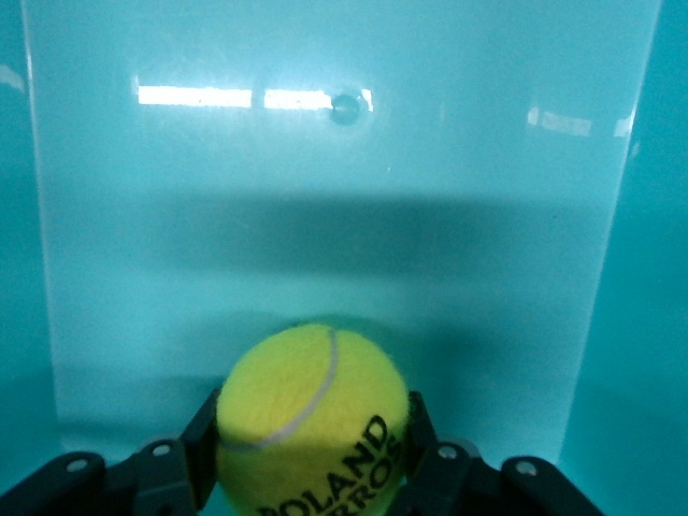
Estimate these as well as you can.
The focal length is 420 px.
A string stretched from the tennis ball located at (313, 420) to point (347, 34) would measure 12.5 centimeters.
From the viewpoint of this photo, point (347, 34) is 14.2 centimeters away.
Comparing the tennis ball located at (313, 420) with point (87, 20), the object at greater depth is point (87, 20).
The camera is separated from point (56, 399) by 16.5 centimeters.
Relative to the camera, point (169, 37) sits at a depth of 13.9 centimeters.
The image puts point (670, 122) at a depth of 14.0 centimeters.
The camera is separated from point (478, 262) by 16.3 centimeters.
